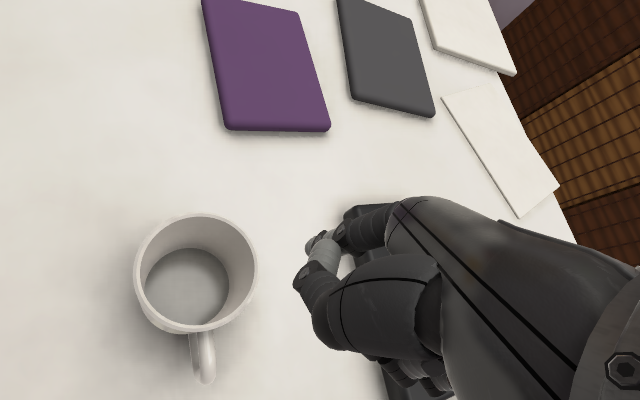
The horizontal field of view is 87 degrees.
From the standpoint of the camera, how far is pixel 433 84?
0.61m

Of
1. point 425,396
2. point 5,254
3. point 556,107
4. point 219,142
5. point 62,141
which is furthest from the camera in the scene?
point 556,107

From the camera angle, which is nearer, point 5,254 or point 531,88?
point 5,254

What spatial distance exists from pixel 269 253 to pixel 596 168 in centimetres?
199.6

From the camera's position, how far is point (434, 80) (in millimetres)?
616

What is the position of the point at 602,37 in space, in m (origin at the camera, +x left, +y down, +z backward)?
(-1.390, -0.800, -1.652)

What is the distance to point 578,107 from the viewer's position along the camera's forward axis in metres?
1.76

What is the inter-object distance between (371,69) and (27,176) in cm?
44.2

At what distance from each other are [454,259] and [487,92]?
71.3 cm

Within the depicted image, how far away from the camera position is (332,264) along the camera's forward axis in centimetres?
13.7

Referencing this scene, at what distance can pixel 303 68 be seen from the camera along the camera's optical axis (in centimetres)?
45.3

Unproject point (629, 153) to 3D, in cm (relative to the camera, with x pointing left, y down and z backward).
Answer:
(-146.3, -22.0, -158.6)

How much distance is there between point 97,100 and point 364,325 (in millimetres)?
371

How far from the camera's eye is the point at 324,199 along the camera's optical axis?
1.351 feet

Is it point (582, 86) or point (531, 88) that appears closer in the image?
point (582, 86)

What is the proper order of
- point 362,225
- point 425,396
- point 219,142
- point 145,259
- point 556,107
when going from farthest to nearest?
point 556,107
point 219,142
point 425,396
point 145,259
point 362,225

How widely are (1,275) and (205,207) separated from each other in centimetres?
16.2

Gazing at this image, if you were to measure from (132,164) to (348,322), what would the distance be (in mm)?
316

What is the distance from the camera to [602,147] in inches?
66.02

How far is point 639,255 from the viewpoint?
5.158ft

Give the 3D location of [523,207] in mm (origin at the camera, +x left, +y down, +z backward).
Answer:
(-350, 13, -578)

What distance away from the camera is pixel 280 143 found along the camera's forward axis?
0.41m

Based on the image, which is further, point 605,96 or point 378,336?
point 605,96
